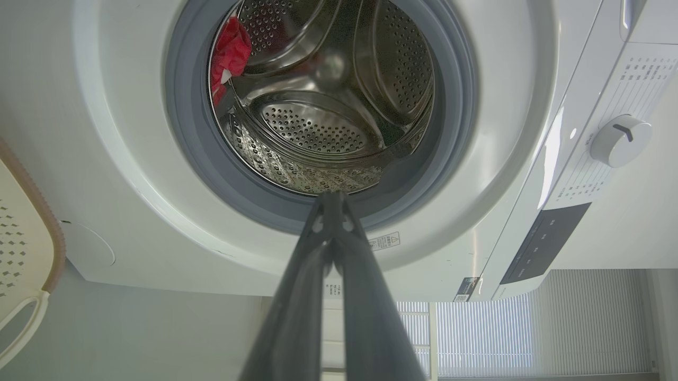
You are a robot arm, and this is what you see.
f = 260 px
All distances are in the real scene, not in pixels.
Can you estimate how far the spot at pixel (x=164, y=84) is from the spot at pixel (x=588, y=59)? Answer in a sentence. The distance separating the spot at pixel (x=588, y=59) and the spot at pixel (x=164, y=84) is roughly 0.435 meters.
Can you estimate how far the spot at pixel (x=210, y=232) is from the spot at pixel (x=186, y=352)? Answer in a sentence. The distance separating the spot at pixel (x=186, y=352) and the spot at pixel (x=210, y=232) is roughly 0.694 meters.
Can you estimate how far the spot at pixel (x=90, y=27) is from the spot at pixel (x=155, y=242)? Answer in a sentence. The distance separating the spot at pixel (x=155, y=242) and the spot at pixel (x=90, y=27) is roughly 0.290 meters.
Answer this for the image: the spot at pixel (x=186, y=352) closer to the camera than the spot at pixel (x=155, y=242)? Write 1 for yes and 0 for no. 0
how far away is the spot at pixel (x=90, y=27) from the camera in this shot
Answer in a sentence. The spot at pixel (x=90, y=27) is at a depth of 0.247 meters.
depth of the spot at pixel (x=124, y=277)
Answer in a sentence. The scene depth at the spot at pixel (x=124, y=277) is 0.456 meters.
